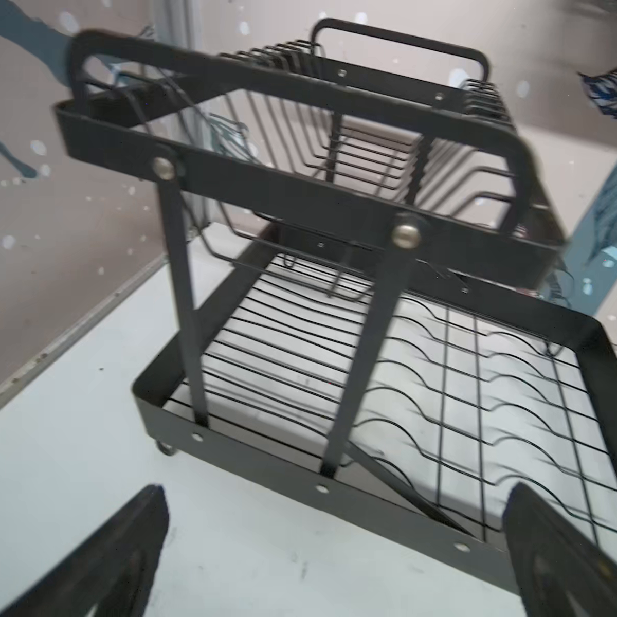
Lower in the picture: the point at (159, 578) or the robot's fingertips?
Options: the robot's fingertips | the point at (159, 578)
the point at (159, 578)

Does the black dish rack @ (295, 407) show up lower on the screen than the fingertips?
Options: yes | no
no

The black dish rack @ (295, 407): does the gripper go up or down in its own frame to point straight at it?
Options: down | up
down

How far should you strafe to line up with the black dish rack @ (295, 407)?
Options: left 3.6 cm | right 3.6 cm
left 3.6 cm

